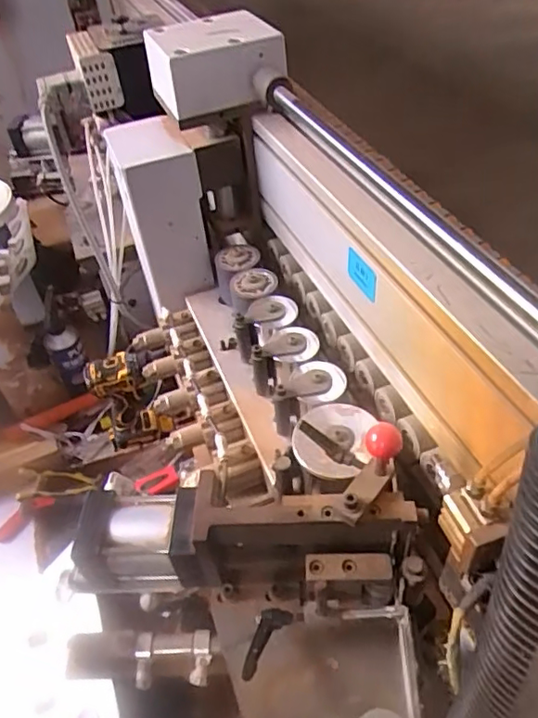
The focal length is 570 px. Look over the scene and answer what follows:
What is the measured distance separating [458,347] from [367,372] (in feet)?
0.704

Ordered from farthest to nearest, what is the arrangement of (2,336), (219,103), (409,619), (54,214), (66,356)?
(54,214), (2,336), (66,356), (219,103), (409,619)

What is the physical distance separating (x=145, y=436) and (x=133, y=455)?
39 millimetres

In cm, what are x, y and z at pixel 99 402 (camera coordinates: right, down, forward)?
(-34.3, 8.7, 115.1)

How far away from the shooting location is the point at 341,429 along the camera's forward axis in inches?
24.49

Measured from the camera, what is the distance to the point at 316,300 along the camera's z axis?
778 mm

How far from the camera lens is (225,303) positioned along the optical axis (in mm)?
910

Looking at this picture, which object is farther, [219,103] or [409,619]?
[219,103]

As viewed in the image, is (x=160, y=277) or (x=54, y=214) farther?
(x=54, y=214)

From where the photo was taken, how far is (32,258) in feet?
4.294

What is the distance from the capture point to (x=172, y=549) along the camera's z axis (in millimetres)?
539

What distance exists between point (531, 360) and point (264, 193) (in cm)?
52.0

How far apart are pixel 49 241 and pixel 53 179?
29.5 centimetres

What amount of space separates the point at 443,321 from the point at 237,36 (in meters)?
0.480

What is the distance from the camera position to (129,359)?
0.928m

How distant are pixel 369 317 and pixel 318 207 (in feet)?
0.491

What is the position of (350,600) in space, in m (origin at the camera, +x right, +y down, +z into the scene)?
(0.076, 0.228, 0.536)

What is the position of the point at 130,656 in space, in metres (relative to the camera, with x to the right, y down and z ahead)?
(-0.137, 0.295, 0.563)

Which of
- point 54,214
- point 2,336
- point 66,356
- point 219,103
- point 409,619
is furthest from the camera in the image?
point 54,214

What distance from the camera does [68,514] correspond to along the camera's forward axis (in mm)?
927

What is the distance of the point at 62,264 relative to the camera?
1.316 metres

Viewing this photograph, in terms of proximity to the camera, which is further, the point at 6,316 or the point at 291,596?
the point at 6,316

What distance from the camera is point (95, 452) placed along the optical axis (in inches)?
42.87
